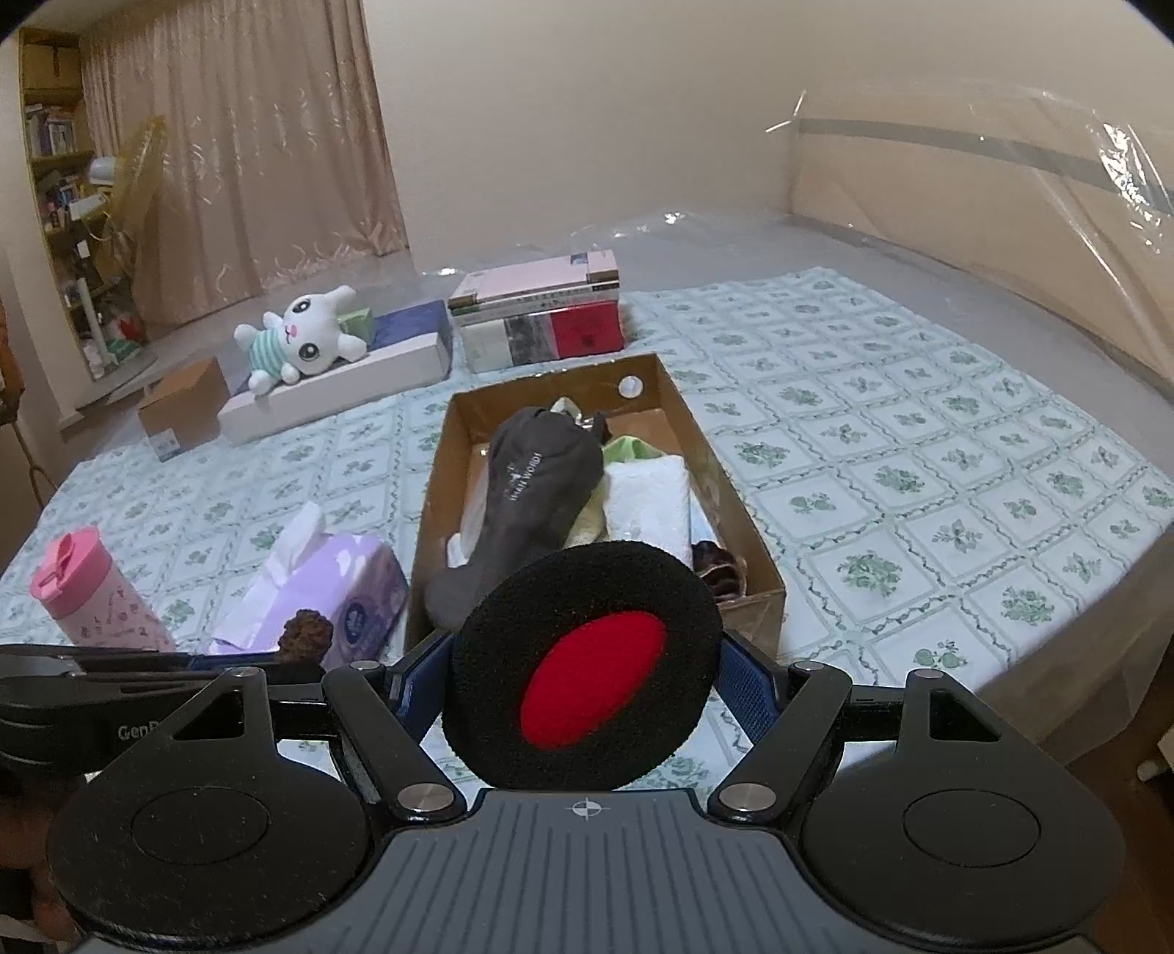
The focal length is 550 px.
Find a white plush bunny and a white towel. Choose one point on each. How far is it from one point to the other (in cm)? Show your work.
White plush bunny: at (299, 343), depth ≈ 66.5 cm
White towel: at (646, 505), depth ≈ 33.7 cm
Gap across the image ≈ 48.4 cm
Depth gap = 66.5 − 33.7 = 32.8 cm
Straight-line distance = √(gap across the image² + depth gap²) = √(48.4² + 32.8²) = 58.5 cm
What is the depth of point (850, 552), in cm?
38.1
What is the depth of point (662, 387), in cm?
53.9
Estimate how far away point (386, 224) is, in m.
1.892
